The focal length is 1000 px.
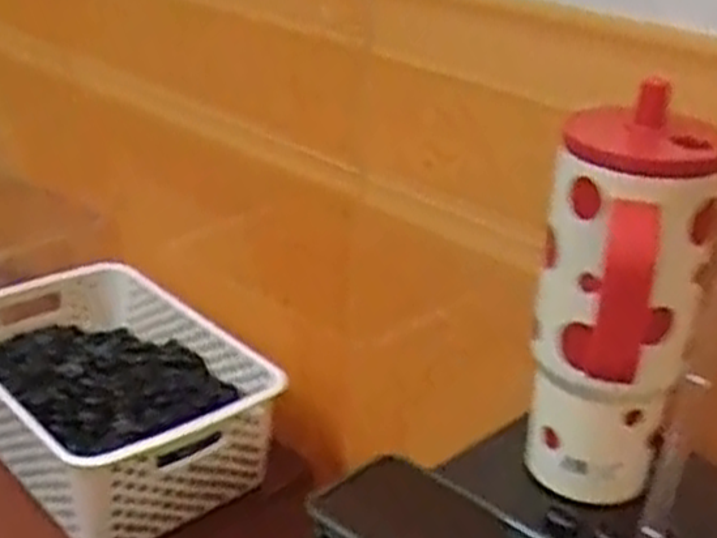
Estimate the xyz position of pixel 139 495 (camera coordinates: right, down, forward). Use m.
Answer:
(-0.177, 0.183, 0.808)

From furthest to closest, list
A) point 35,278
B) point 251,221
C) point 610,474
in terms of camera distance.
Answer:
point 251,221, point 35,278, point 610,474

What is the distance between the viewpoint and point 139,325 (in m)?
1.087

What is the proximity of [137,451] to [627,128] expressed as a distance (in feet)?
1.497

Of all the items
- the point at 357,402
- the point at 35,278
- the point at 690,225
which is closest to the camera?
the point at 690,225

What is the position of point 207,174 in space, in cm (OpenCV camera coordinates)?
(-17.0, -10.6, 112.7)

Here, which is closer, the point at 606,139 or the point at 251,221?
the point at 606,139

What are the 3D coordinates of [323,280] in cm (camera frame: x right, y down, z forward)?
(-3.6, 1.1, 101.8)

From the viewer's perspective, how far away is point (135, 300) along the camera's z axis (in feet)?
3.505

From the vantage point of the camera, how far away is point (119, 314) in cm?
108.0

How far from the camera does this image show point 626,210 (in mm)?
486

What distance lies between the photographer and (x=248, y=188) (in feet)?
3.808

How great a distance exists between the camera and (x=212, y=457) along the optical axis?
84.9cm

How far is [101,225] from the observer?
43.92 inches

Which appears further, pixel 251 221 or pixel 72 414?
pixel 251 221

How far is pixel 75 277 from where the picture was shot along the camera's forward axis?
3.433 ft

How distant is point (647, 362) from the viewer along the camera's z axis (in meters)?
0.539

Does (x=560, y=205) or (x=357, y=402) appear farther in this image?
(x=357, y=402)

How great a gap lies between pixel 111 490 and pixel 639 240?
19.35 inches

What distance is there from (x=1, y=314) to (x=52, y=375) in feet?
0.576

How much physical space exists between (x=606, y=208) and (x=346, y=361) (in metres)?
0.473

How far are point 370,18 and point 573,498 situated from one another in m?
0.378

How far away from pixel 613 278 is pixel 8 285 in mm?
733
